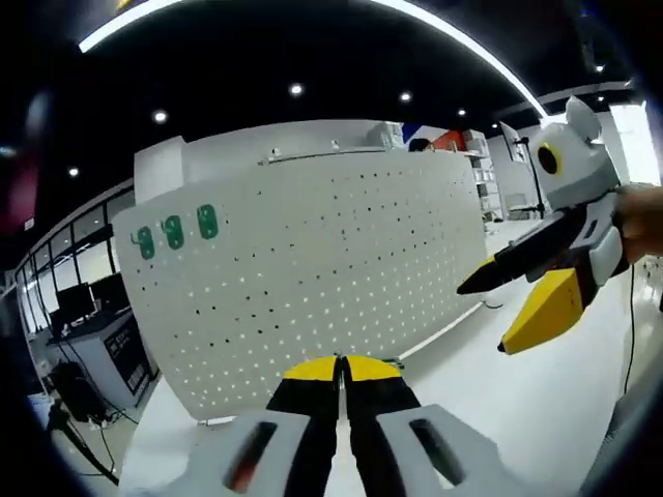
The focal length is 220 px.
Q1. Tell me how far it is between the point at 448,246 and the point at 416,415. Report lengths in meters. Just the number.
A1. 0.408

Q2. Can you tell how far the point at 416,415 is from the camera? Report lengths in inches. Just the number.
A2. 2.0

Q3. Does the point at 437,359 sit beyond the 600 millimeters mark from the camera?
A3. no

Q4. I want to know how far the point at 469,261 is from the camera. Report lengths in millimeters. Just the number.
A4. 434

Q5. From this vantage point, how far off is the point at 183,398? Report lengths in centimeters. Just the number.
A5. 23.3

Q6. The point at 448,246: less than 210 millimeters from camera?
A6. no

